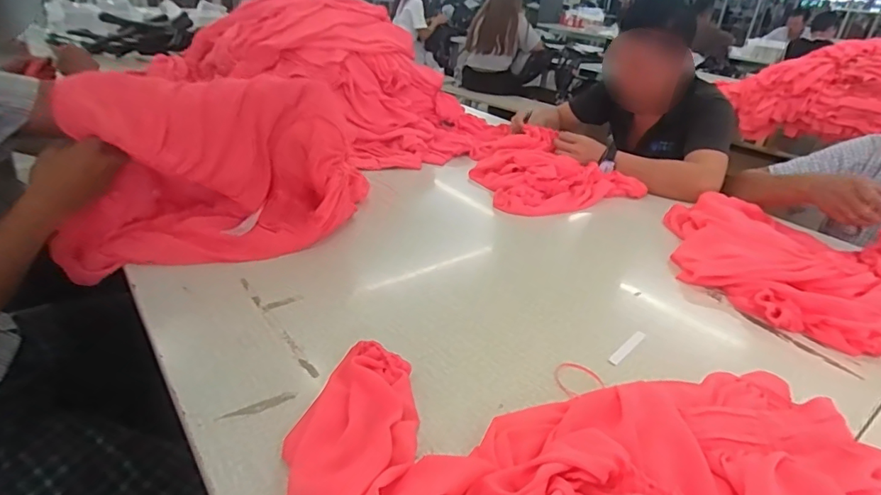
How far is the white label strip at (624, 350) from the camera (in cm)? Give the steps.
Opposite edges: (610, 363), (642, 332)
Physical size ~ 6.1 cm
Apparent size = sqrt((642 - 610)**2 + (363 - 332)**2) = 45 px
Focal length ~ 500 px
Depth = focal length * physical size / apparent size = 500 * 6.1 / 45 = 67.8 cm
